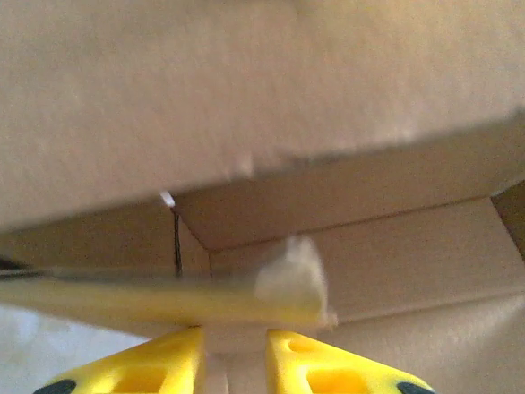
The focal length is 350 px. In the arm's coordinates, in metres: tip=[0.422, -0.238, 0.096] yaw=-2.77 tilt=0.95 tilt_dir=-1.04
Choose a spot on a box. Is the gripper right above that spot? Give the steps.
Box: pixel (220, 107)
Spot straight below the gripper: (235, 346)
Gap right in the image ≈ 0.012 m, after correcting for the viewing angle (in raw pixels, the point is left of the landing spot)
Gap up in the image ≈ 0.015 m
Image right, in the arm's axes = (cos(yaw), sin(yaw)) = (cos(-2.77), sin(-2.77)) = (-0.932, -0.363)
Image up, in the arm's axes = (-sin(yaw), cos(yaw)) = (0.363, -0.932)
Move = gap right * image right + gap up * image up = 0.012 * (-0.932, -0.363) + 0.015 * (0.363, -0.932) = (-0.006, -0.018) m
Goal = tip + move = (0.422, -0.238) + (-0.006, -0.018) = (0.416, -0.256) m
Distance to move = sqrt((-0.006)^2 + (-0.018)^2) = 0.019 m
Lined up (within 0.02 m)? 0.019 < 0.02, so yes
